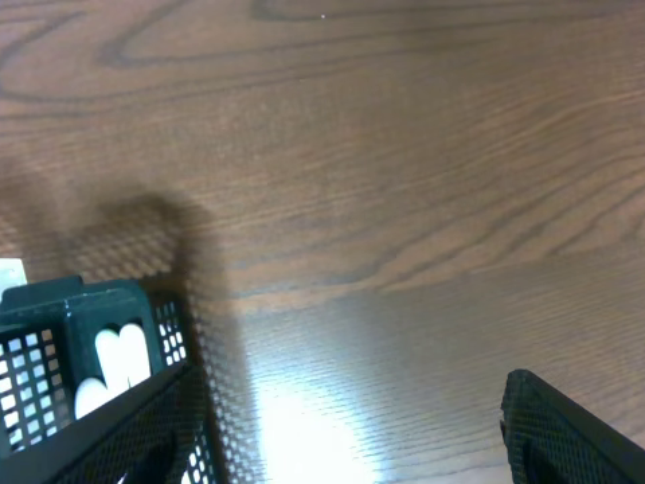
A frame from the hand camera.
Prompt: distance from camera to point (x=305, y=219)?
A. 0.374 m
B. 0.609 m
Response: A

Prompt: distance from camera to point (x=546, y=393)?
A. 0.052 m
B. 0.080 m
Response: B

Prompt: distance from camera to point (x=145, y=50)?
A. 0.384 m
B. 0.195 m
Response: A

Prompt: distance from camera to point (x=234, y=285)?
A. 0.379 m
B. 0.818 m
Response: A

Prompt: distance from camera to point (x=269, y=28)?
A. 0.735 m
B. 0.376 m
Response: B

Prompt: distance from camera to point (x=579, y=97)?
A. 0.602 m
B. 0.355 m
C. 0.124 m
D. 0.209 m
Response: B

